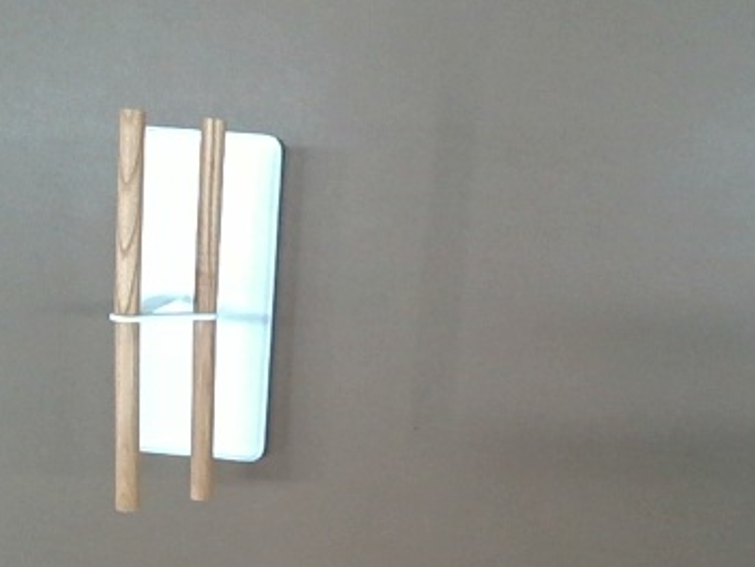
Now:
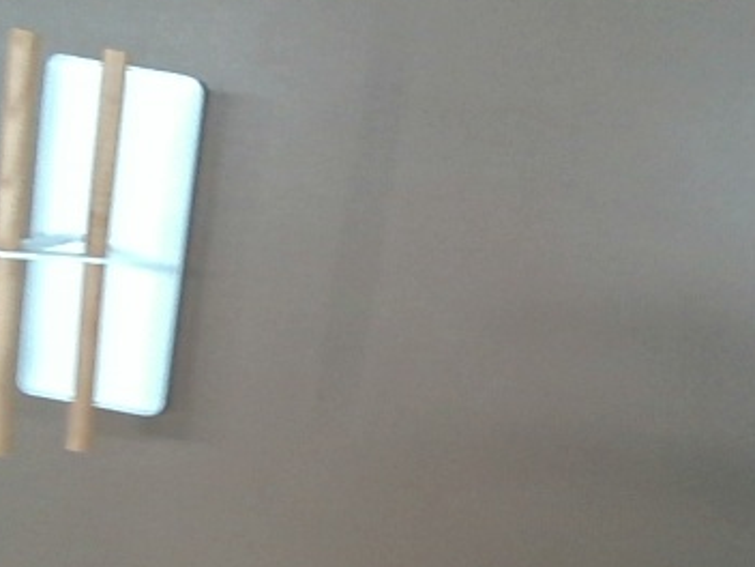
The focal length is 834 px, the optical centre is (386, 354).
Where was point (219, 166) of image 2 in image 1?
[302, 217]
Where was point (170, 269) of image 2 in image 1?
[262, 319]
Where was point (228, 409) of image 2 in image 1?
[327, 447]
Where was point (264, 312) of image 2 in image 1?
[355, 351]
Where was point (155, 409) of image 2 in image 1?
[257, 454]
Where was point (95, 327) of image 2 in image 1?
[210, 380]
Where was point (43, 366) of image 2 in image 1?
[148, 422]
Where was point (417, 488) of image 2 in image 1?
[515, 508]
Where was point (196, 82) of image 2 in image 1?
[274, 140]
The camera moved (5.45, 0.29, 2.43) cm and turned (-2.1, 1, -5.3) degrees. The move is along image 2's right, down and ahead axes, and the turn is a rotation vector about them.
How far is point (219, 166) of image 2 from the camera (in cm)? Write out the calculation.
Match in image 1: (302, 217)
Lens distortion: small
Without the rotation = (302, 217) rotated by (2.1, -1, 5.3) degrees = (301, 177)
Shift in x = 301 - 219 = 82 px
Pixels from centre = 301 - 386 = -85 px
Depth = (focal length · move right - pixels from centre · move ahead) / shift = (834 · 5.45 - (-85) · 2.43) / 82 = (4545.3 - (-206.55)) / 82 = 4751.85 / 82 = 57.9 cm
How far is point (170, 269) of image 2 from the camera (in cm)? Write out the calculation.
Match in image 1: (262, 319)
Lens distortion: small
Without the rotation = (262, 319) rotated by (2.1, -1, 5.3) degrees = (252, 276)
Shift in x = 252 - 170 = 82 px
Pixels from centre = 252 - 386 = -134 px
Depth = (focal length · move right - pixels from centre · move ahead) / shift = (834 · 5.45 - (-134) · 2.43) / 82 = (4545.3 - (-325.62)) / 82 = 4870.92 / 82 = 59.4 cm
